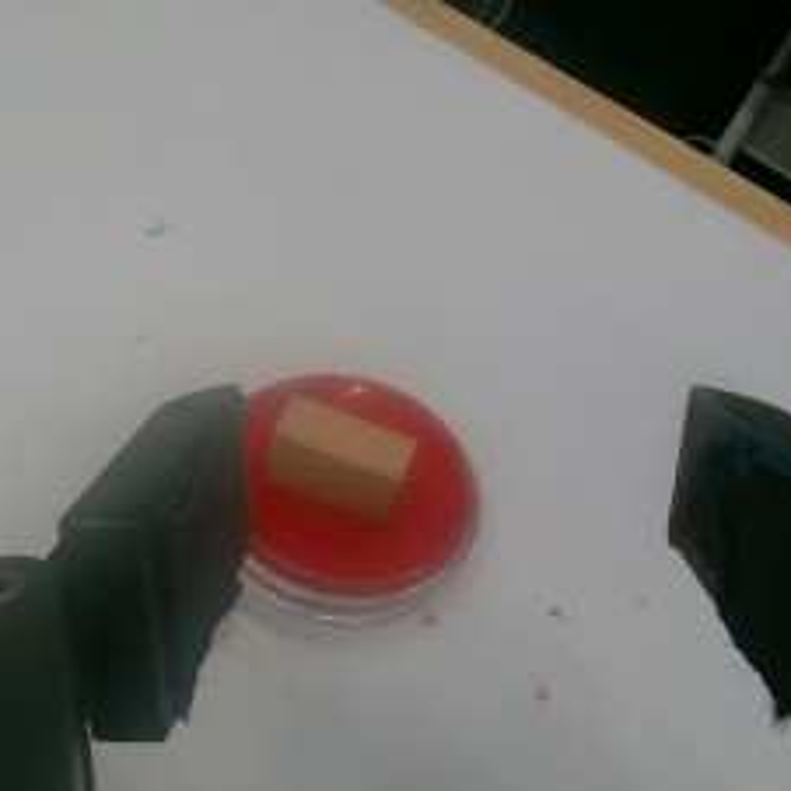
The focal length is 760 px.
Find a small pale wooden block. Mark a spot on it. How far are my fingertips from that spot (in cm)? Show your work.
Where the fingertips would meet: pixel (461, 463), depth ≈ 11.2 cm
Small pale wooden block: pixel (337, 460), depth ≈ 19.3 cm
Forward = object depth − fingertip depth = 19.3 − 11.2 = 8.1 cm
Right of the fingertips ≈ -2.5 cm
Down from the fingertips ≈ 0.4 cm
Distance = √(forward² + right² + down²) = √(8.1² + (-2.5)² + 0.4²) = 8.5 cm
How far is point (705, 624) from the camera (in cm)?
23.5
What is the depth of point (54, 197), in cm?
28.7
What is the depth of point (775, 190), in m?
1.59
